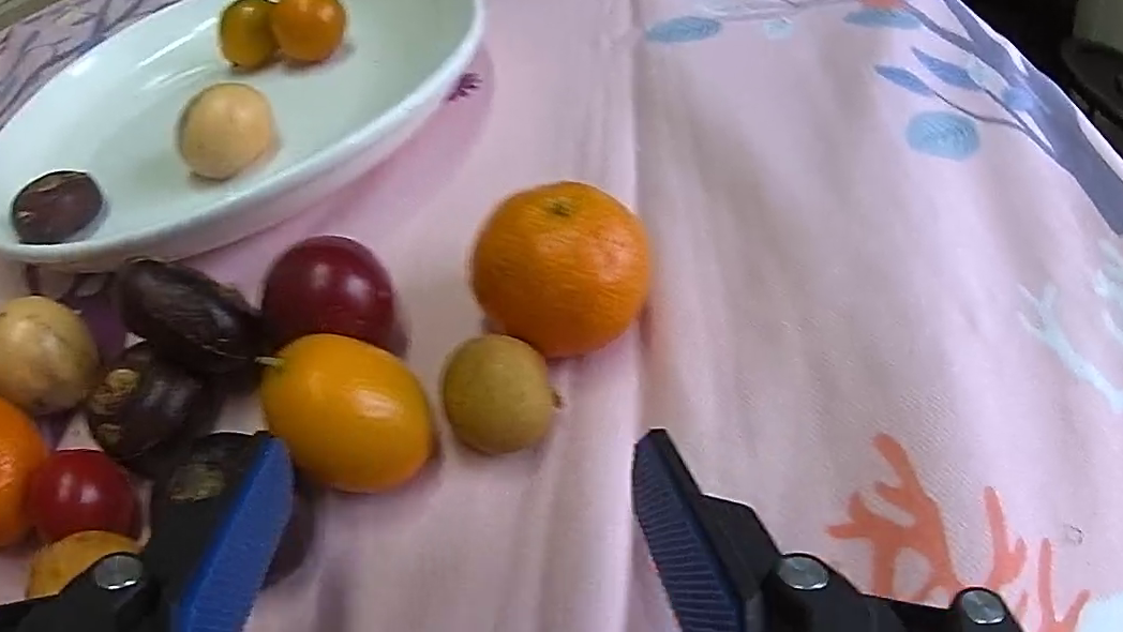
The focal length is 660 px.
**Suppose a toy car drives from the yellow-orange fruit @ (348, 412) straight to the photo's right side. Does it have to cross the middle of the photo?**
yes

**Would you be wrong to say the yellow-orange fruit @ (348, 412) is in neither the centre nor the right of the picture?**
no

